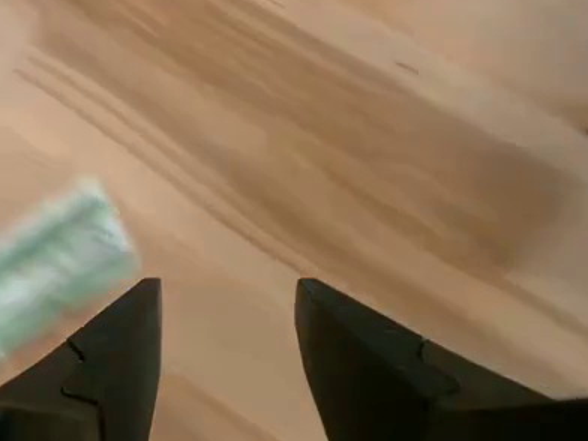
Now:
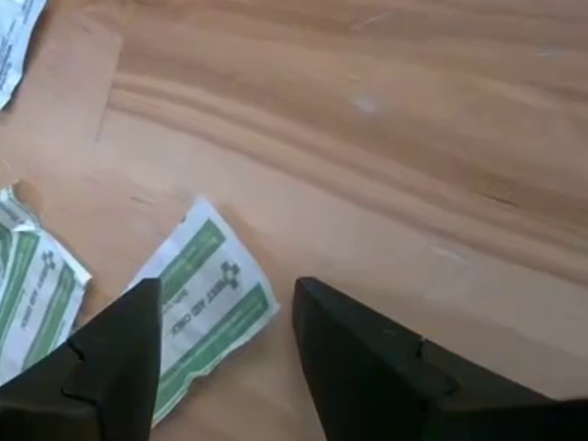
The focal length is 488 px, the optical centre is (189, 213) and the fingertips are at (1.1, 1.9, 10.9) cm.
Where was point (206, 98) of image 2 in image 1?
[106, 96]
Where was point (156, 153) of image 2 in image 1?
[55, 126]
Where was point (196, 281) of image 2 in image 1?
[80, 238]
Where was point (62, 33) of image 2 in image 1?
out of view
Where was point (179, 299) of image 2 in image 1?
[63, 249]
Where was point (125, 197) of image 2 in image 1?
[20, 154]
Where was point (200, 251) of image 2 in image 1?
[84, 214]
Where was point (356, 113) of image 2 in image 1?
[208, 141]
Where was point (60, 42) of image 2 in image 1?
out of view
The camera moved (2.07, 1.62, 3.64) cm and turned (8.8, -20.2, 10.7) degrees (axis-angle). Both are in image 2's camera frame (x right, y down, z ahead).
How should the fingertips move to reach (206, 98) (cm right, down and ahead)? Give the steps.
Same point in image 1: (106, 96)
Lens distortion: small
Without the rotation = (106, 96) rotated by (-8.8, 20.2, -10.7) degrees = (266, 174)
Shift in y = 174 - 98 = 76 px
Pixels from centre = 174 - 213 = -39 px
Depth = (focal length * move down - pixels from centre * move ahead) / shift = (488 * 1.62 - (-39) * 3.64) / 76 = (790.56 - (-141.96)) / 76 = 932.52 / 76 = 12.3 cm
Right of the camera = (x - centre x) * depth / focal length = (206 - 189) * 12.3 / 488 = 0.4 cm
Down from the camera = (y - centre y) * depth / focal length = (98 - 213) * 12.3 / 488 = -2.9 cm
From the fingertips = (right, down, depth) - fingertips = (0.4, -2.9, 12.3) - (1.1, 1.9, 10.9) = (-0.7, -4.8, 1.4) cm
Would the fingertips close on that exact spot? no
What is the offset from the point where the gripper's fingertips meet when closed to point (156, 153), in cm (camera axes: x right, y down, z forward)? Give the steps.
Same point in image 1: (55, 126)
Lens distortion: small
Without the rotation = (55, 126) rotated by (-8.8, 20.2, -10.7) degrees = (224, 213)
Shift in x = 224 - 156 = 68 px
Pixels from centre = 224 - 189 = 35 px
Depth = (focal length * move right - pixels from centre * move ahead) / shift = (488 * 2.07 - 35 * 3.64) / 68 = (1010.16 - 127.4) / 68 = 882.76 / 68 = 13.0 cm
Right of the camera = (x - centre x) * depth / focal length = (156 - 189) * 13.0 / 488 = -0.9 cm
Down from the camera = (y - centre y) * depth / focal length = (153 - 213) * 13.0 / 488 = -1.6 cm
From the fingertips = (right, down, depth) - fingertips = (-0.9, -1.6, 13.0) - (1.1, 1.9, 10.9) = (-2.0, -3.5, 2.1) cm
Would the fingertips close on that exact spot? no
